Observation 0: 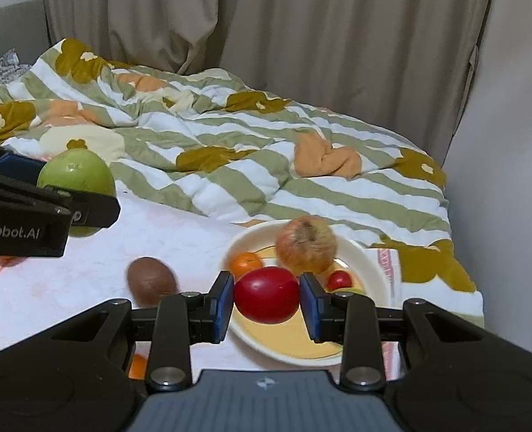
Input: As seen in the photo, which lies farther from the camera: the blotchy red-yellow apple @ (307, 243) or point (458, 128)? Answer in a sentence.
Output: Between the blotchy red-yellow apple @ (307, 243) and point (458, 128), the object deeper in the scene is point (458, 128).
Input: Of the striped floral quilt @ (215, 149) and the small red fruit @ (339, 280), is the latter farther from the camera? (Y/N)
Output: N
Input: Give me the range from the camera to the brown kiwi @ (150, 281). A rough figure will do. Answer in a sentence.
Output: The brown kiwi @ (150, 281) has a depth from the camera of 13 in.
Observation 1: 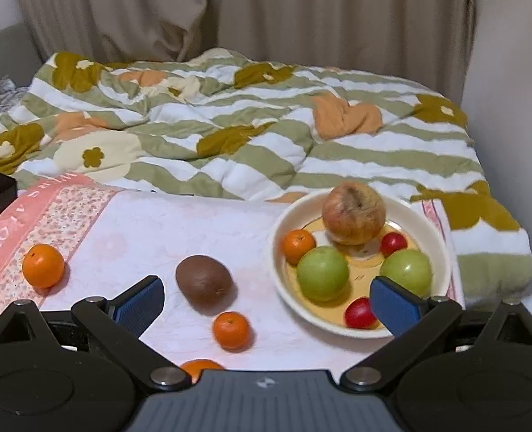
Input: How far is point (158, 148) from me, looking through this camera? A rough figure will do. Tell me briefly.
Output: Point (158, 148) sits 33 in from the camera.
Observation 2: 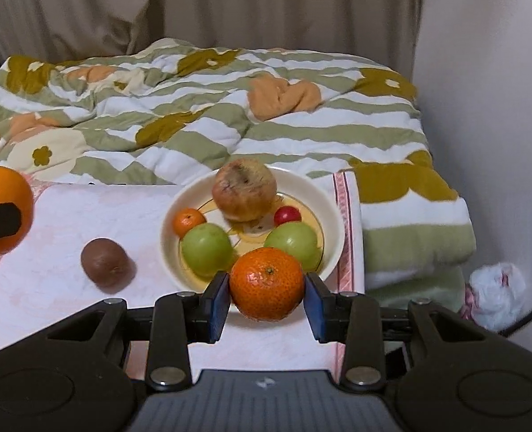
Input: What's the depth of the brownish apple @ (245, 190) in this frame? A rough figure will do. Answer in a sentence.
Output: The estimated depth of the brownish apple @ (245, 190) from the camera is 14 in.
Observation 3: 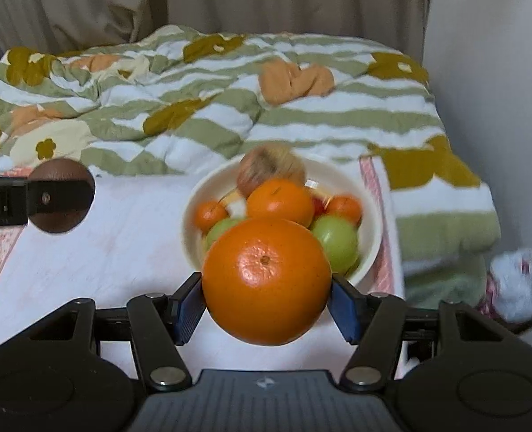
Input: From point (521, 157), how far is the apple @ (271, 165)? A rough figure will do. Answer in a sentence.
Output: The estimated distance from the apple @ (271, 165) to point (521, 157) is 26 in.
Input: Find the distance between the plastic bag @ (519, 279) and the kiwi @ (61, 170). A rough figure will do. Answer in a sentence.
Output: In the real scene, the plastic bag @ (519, 279) and the kiwi @ (61, 170) are separated by 31 in, point to point.
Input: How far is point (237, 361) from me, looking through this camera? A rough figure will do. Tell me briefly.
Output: Point (237, 361) sits 11 in from the camera.
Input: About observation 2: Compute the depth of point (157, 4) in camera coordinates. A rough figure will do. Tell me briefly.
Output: The distance from the camera to point (157, 4) is 46 in.
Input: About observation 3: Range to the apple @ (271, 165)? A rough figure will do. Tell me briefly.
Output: The scene depth at the apple @ (271, 165) is 13 in.
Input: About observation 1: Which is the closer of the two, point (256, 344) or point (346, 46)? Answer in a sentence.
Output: Of point (346, 46) and point (256, 344), the one nearer the lens is point (256, 344).
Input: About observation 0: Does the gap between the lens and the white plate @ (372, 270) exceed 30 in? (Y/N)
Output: N
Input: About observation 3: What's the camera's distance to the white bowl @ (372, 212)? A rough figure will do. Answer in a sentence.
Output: Measured from the camera, the white bowl @ (372, 212) is 13 in away.
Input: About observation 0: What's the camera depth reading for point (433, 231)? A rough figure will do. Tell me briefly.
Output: The distance between the lens and point (433, 231) is 31 in.
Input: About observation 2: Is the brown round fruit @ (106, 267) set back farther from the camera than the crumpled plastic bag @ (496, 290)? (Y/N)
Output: N
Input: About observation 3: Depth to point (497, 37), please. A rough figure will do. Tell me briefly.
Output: Point (497, 37) lies at roughly 24 in from the camera.
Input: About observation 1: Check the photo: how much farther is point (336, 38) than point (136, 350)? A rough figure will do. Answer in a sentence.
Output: Along the depth axis, point (336, 38) lies beyond point (136, 350) by 46 in.
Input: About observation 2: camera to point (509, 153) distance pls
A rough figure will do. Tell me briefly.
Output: The image puts point (509, 153) at a depth of 24 in.
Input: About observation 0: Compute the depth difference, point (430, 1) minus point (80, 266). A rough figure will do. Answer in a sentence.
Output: Behind point (80, 266), at a greater camera distance, sits point (430, 1), by 26 in.
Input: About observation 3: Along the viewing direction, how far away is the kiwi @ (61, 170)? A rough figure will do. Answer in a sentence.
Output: The distance between the camera and the kiwi @ (61, 170) comes out to 7 in.
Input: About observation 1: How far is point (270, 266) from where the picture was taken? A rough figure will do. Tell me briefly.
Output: Point (270, 266) is at a depth of 13 in.
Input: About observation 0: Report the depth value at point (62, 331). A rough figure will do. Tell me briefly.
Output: Along the camera's viewing axis, point (62, 331) is 3 in out.
